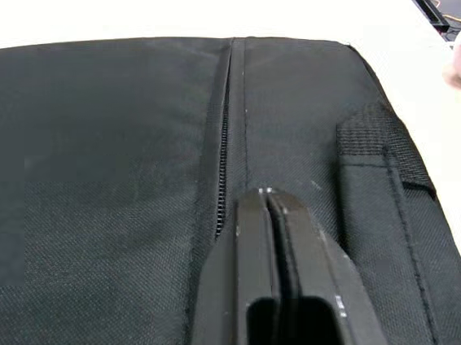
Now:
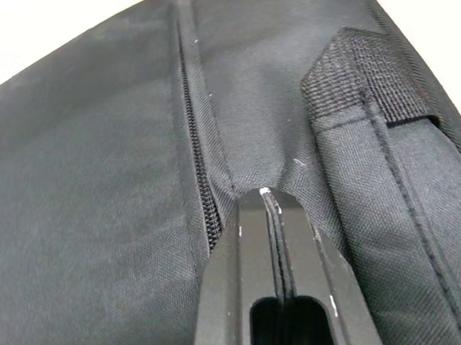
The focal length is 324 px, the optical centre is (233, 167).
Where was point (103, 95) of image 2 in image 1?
[155, 86]
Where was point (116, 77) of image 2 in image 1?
[168, 77]
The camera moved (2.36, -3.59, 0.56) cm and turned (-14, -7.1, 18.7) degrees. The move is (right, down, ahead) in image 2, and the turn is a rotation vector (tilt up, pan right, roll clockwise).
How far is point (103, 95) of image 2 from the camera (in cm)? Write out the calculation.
In image 1: (155, 86)
Lens distortion: small
Without the rotation = (155, 86) rotated by (14, 7.1, -18.7) degrees = (155, 25)
Parallax in y = 25 - 95 = -70 px
Pixels from centre = 25 - 167 = -142 px
Depth = (focal length * move down - pixels from centre * move ahead) / parallax = (324 * (-3.59) - (-142) * 0.56) / (-70) = (-1163.16 - (-79.52)) / (-70) = -1083.64 / (-70) = 15.5 cm
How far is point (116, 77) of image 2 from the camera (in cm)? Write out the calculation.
In image 1: (168, 77)
Lens distortion: small
Without the rotation = (168, 77) rotated by (14, 7.1, -18.7) degrees = (164, 11)
Parallax in y = 11 - 77 = -66 px
Pixels from centre = 11 - 167 = -156 px
Depth = (focal length * move down - pixels from centre * move ahead) / parallax = (324 * (-3.59) - (-156) * 0.56) / (-66) = (-1163.16 - (-87.36)) / (-66) = -1075.8 / (-66) = 16.3 cm
